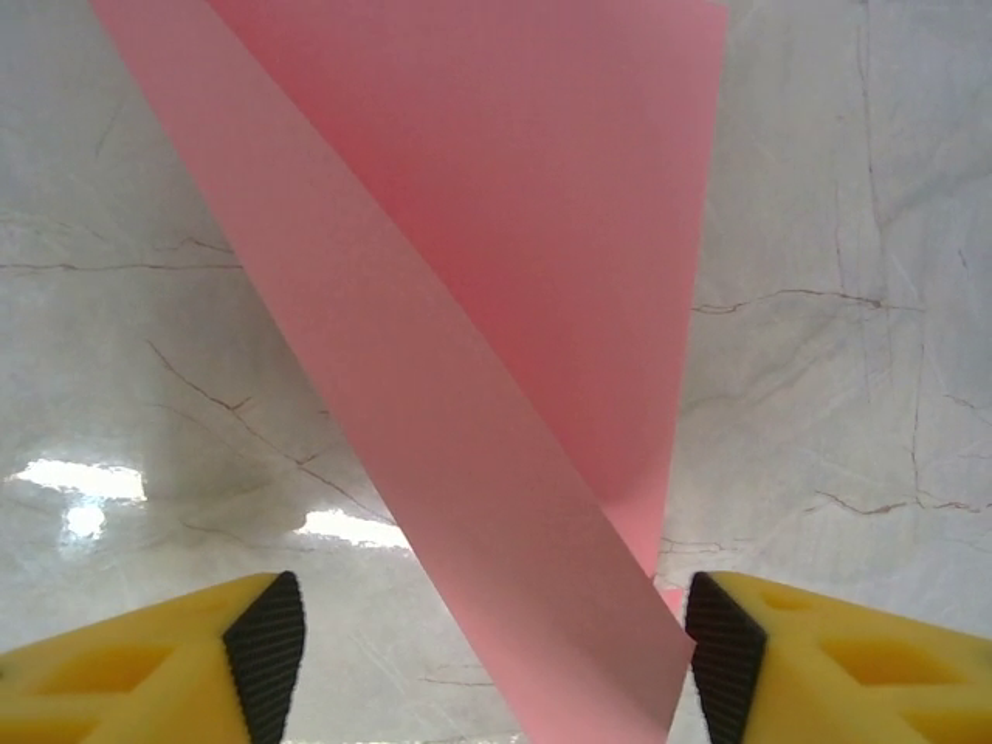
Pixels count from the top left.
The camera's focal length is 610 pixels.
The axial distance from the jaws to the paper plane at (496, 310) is 3.1cm.
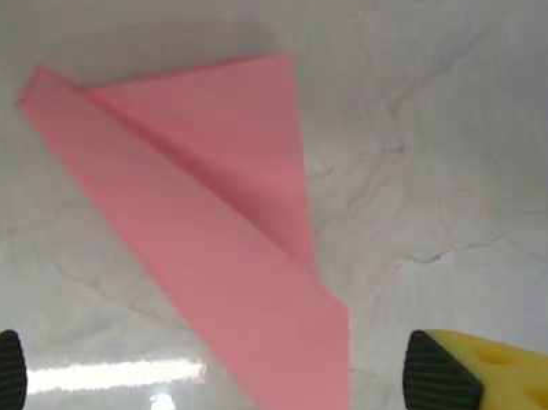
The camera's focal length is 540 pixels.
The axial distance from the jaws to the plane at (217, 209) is 8.9cm.
